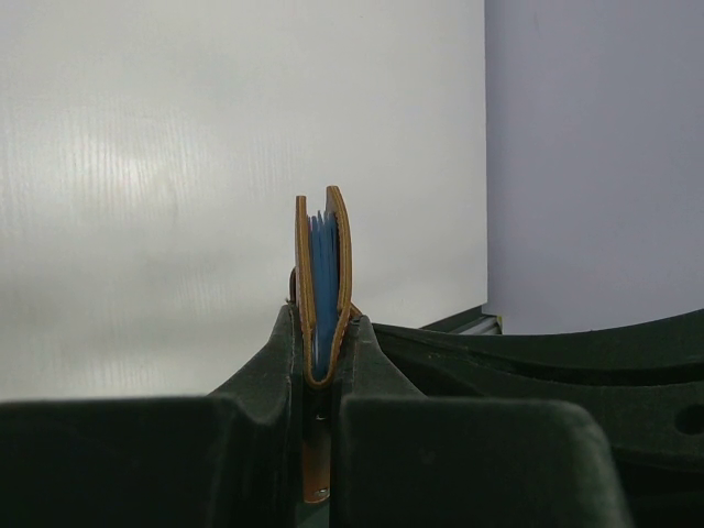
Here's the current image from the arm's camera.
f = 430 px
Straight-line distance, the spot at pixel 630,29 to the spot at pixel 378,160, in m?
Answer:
Around 0.420 m
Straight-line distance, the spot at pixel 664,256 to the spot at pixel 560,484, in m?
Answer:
Around 0.710 m
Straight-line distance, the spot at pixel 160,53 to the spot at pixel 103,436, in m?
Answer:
Around 0.355 m
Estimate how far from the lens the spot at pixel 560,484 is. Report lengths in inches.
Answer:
Around 1.2 in
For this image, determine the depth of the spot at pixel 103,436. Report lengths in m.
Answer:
Around 0.032 m
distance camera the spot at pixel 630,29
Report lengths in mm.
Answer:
Around 595 mm
